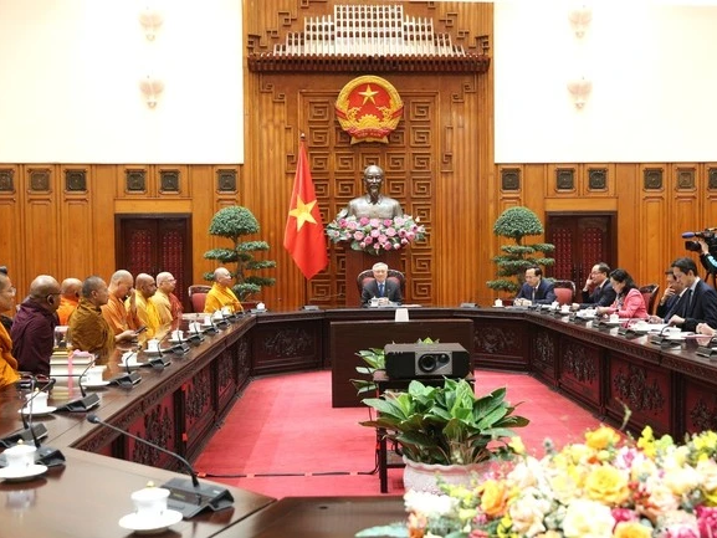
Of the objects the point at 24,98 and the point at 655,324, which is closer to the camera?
the point at 655,324

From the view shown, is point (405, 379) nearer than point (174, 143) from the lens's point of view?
Yes

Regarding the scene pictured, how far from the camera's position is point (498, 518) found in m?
1.32

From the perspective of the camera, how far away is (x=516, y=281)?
10.9 m

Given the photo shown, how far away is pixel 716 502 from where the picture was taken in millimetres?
1251

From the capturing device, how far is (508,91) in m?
11.4

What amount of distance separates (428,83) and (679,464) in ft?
34.2

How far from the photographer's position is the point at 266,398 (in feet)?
24.6

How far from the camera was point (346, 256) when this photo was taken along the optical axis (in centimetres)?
1019

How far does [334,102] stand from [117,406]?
845 centimetres

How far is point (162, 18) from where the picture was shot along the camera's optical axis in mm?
11207

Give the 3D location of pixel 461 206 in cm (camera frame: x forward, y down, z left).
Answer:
(1140, -85, -142)

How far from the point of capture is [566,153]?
37.5ft

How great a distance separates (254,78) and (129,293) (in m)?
4.89

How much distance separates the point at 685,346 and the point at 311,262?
20.6ft

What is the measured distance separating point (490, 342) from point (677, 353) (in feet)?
14.9

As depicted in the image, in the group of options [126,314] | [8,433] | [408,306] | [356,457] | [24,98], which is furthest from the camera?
[24,98]

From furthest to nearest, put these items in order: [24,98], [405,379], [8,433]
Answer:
[24,98] > [405,379] > [8,433]

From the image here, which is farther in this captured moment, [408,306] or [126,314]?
[408,306]

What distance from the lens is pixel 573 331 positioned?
6.82 m

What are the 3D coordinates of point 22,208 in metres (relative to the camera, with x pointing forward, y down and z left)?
(11.17, -0.81, 4.47)

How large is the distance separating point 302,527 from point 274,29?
10.4 meters

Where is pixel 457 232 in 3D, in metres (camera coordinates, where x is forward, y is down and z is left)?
(11.40, -0.49, -1.37)
